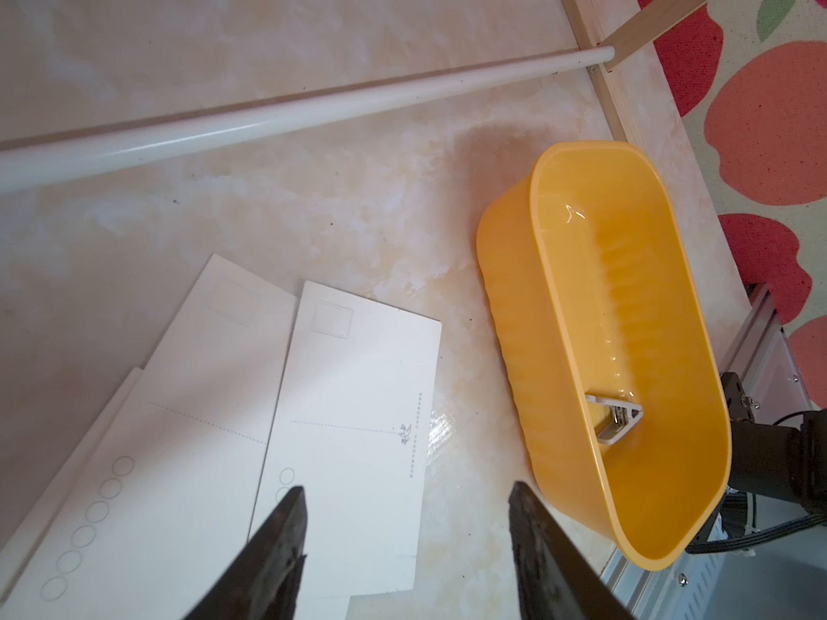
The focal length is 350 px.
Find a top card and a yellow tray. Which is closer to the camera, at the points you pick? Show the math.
Top card: pixel (349, 386), depth ≈ 19.4 cm
Yellow tray: pixel (612, 268), depth ≈ 30.6 cm
Comparison: 19.4 < 30.6
Closer: top card
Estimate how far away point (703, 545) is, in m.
0.309
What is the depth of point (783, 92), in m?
0.435
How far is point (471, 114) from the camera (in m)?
0.271
